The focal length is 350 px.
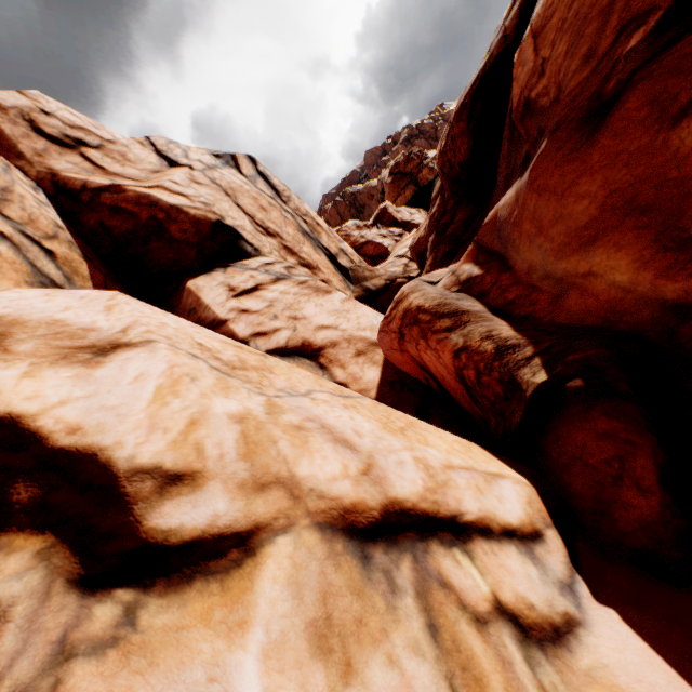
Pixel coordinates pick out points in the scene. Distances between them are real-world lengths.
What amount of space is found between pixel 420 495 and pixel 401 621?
3.85ft

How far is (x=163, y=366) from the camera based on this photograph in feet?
14.6

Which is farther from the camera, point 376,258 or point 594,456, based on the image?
point 376,258

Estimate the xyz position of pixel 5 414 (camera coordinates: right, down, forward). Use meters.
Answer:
(-3.43, 0.69, 3.49)

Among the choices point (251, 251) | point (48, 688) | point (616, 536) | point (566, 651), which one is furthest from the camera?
point (251, 251)

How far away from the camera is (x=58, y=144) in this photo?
12.7m

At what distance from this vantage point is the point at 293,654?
2.31 metres

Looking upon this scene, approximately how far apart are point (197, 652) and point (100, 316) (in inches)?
199

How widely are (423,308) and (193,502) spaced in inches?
207

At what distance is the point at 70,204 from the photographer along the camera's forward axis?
11.6m

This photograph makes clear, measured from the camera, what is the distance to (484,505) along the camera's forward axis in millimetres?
3670

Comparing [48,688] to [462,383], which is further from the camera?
[462,383]

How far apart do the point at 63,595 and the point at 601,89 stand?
737 centimetres

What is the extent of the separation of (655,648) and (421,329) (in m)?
4.99

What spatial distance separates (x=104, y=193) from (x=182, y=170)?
12.7ft

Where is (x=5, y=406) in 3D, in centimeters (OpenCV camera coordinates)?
(-351, 62, 357)

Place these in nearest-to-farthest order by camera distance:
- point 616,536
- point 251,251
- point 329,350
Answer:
point 616,536
point 329,350
point 251,251

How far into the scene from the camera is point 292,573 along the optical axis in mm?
2664

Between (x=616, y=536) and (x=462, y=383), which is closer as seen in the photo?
(x=616, y=536)

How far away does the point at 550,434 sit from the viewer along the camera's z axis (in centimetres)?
403

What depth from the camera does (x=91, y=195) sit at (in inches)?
463

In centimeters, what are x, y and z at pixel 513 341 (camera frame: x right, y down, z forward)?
(250, -7, 519)

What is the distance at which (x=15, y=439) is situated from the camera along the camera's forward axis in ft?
10.8
